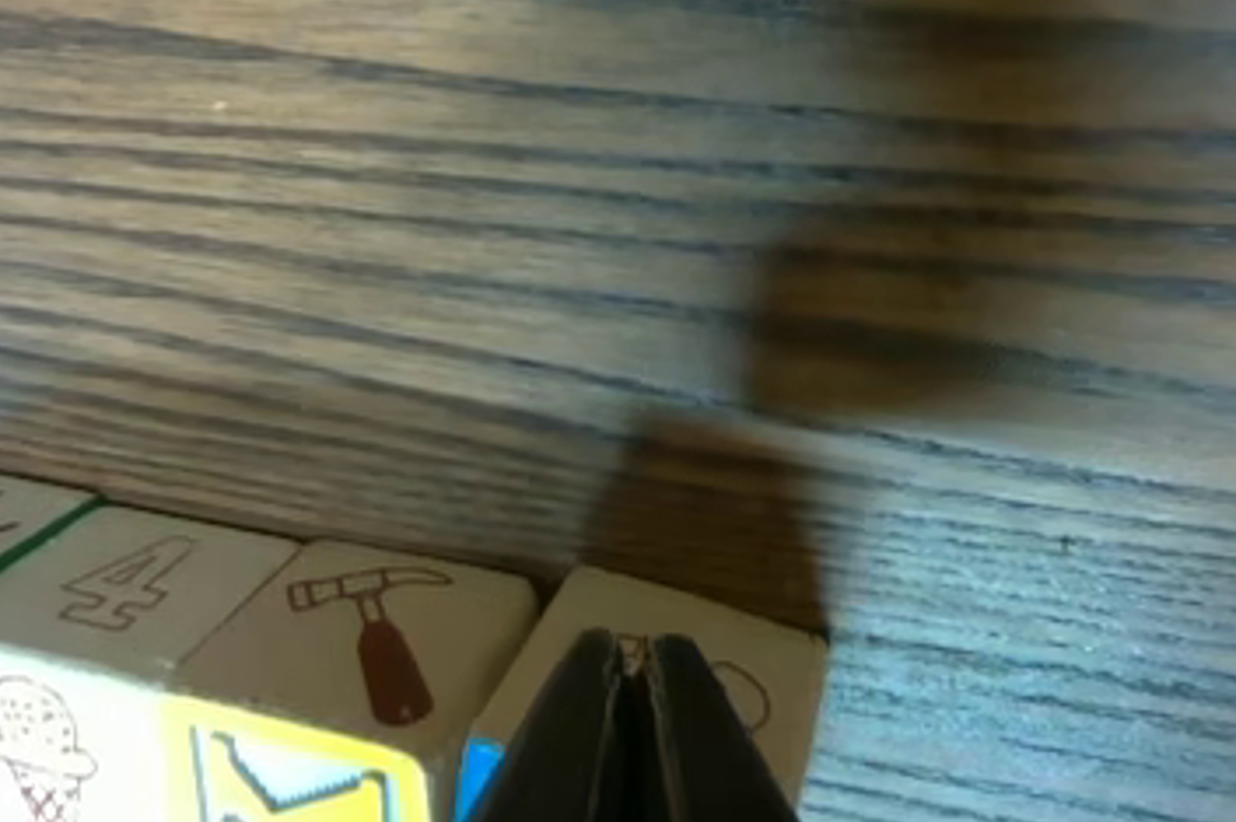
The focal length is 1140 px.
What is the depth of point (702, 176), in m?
0.111
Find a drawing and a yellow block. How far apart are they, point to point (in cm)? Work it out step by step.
Drawing: at (33, 725), depth ≈ 11.5 cm
Yellow block: at (299, 802), depth ≈ 10.8 cm
Difference in the image plane ≈ 3.0 cm
Depth difference = 11.5 − 10.8 = 0.7 cm
Total distance = √(difference in the image plane² + depth difference²) = √(3.0² + 0.7²) = 3.1 cm
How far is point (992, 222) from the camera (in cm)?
10.4
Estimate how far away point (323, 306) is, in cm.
12.7
